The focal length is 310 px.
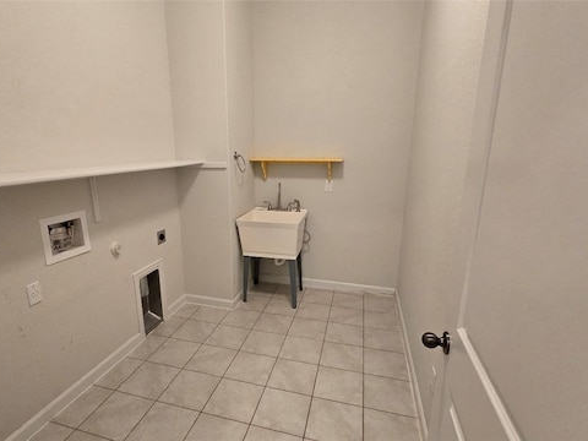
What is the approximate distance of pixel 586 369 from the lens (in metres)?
0.39

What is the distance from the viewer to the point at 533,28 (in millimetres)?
533

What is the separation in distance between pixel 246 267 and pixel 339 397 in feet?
4.31

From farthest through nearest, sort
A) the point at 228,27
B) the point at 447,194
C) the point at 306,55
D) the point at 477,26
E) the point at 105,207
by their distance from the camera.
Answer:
the point at 306,55 → the point at 228,27 → the point at 105,207 → the point at 447,194 → the point at 477,26

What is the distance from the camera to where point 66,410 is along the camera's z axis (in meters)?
1.58

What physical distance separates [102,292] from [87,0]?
1.69m

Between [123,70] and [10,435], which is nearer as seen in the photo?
[10,435]

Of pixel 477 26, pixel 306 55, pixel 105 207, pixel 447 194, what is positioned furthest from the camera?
pixel 306 55

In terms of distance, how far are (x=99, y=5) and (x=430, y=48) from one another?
2.05 m

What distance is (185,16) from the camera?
2256 mm

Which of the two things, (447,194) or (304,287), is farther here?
(304,287)

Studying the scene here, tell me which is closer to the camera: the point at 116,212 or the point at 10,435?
the point at 10,435

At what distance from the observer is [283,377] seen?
1.95 metres

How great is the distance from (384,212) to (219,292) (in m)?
1.67

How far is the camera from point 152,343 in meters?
2.22

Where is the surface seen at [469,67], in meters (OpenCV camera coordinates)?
(0.64, -0.56, 1.21)

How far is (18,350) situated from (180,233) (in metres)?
1.44

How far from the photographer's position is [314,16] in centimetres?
270

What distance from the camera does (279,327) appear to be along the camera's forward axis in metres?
2.49

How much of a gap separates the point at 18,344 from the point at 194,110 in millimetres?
1874

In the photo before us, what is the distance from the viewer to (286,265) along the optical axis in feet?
10.6

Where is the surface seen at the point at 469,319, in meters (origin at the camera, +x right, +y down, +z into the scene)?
(0.40, 0.22, 0.75)

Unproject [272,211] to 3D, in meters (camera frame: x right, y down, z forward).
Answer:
(-0.22, -0.09, 3.00)
